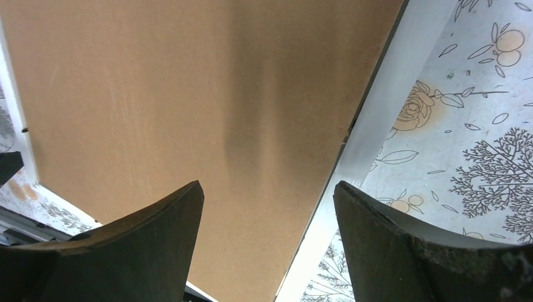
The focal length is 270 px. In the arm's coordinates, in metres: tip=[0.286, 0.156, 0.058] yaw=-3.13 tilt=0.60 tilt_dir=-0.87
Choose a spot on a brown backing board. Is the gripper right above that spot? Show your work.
Brown backing board: pixel (180, 91)
Where the gripper would land: (282, 170)
Error right in the image ≈ -0.071 m
Error up in the image ≈ 0.043 m
Image right, in the arm's axes = (cos(yaw), sin(yaw)) = (cos(-3.13), sin(-3.13)) = (-1.000, -0.012)
Image up, in the arm's axes = (-sin(yaw), cos(yaw)) = (0.012, -1.000)
Move = error right × image right + error up × image up = -0.071 × (-1.000, -0.012) + 0.043 × (0.012, -1.000) = (0.072, -0.042) m
Target = tip + move = (0.286, 0.156) + (0.072, -0.042) = (0.358, 0.114) m
Distance to move = √(0.072² + (-0.042)²) = 0.083 m
Lined up (within 0.02 m)? 0.083 ≥ 0.02, so no
